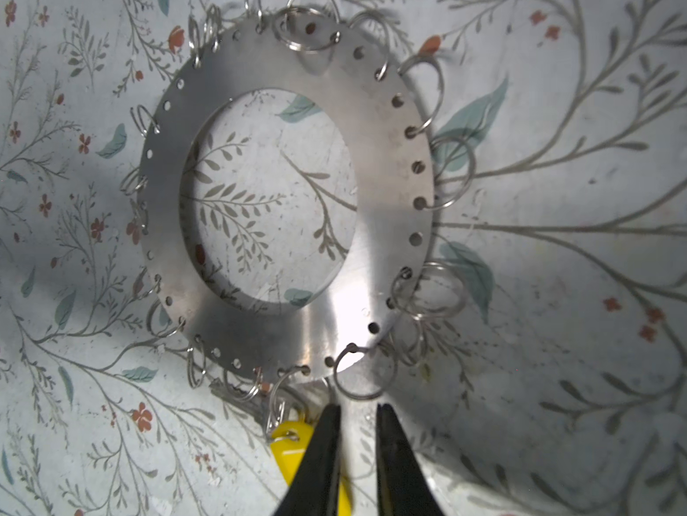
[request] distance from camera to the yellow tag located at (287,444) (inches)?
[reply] approximately 4.5 in
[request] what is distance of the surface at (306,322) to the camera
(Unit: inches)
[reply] approximately 4.9 in
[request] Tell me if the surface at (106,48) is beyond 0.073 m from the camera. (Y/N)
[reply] Y
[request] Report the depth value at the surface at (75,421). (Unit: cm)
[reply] approximately 19.5 cm
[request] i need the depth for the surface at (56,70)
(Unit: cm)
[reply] approximately 19.6 cm
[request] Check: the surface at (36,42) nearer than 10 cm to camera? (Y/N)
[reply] N
